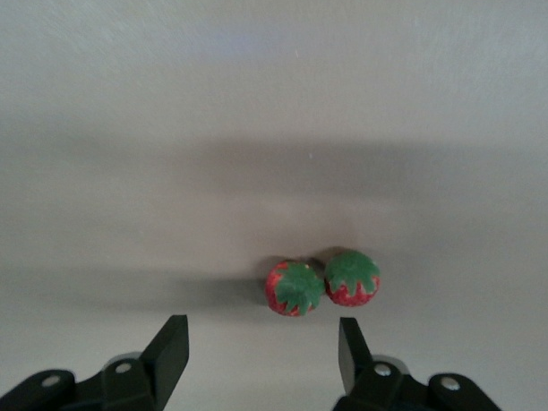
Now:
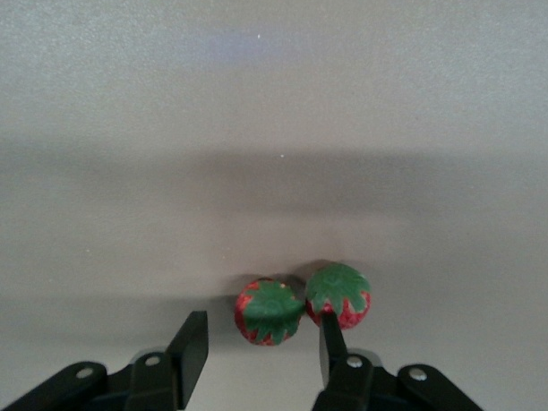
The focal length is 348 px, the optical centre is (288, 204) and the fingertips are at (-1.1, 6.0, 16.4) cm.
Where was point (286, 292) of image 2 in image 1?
[310, 272]
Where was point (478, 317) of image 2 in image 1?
[473, 300]
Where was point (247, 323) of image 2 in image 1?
[278, 297]
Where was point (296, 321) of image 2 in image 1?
[318, 296]
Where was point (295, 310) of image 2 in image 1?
[318, 287]
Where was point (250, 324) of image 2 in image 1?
[280, 297]
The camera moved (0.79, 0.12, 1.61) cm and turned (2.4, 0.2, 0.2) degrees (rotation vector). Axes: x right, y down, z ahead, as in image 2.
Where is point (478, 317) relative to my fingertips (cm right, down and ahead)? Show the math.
In image 1: (473, 300)
Lens distortion: small
Corrected for the turn = (473, 300) rotated by (-2.4, -0.2, -0.2) degrees = (474, 315)
Parallax in x = 474 - 478 = -4 px, too small to triangulate
Depth: about 18.9 cm
Right of the camera = (x - centre x) * depth / focal length = (478 - 288) * 18.9 / 348 = 10.3 cm
Down from the camera = (y - centre y) * depth / focal length = (317 - 204) * 18.9 / 348 = 6.1 cm
Offset = (right, down, depth) - fingertips = (10.3, 6.1, 18.9) - (-1.1, 6.0, 16.4) = (11.4, 0.1, 2.5) cm
Is that point where the fingertips would close? no
